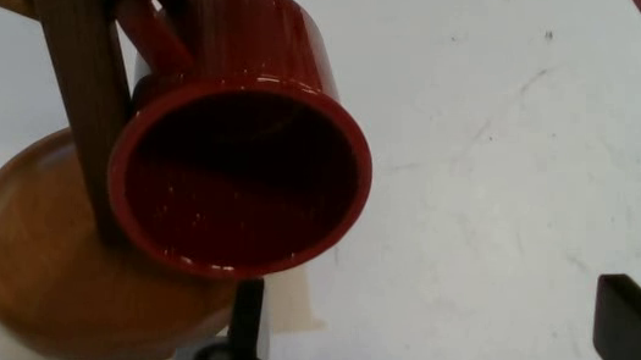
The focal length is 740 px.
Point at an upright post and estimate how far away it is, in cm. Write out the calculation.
Position in the image: (67, 37)
Opposite edges: (53, 64), (119, 47)
Size in the image = sqrt((119 - 53)^2 + (64 - 47)^2) = 68 px
Actual size ≈ 2.5 cm
Distance = focal length * actual size / size in the image = 740 * 2.5 / 68 = 27.2 cm
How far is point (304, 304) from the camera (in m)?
0.348
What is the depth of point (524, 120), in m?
0.437
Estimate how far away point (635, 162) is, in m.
0.412
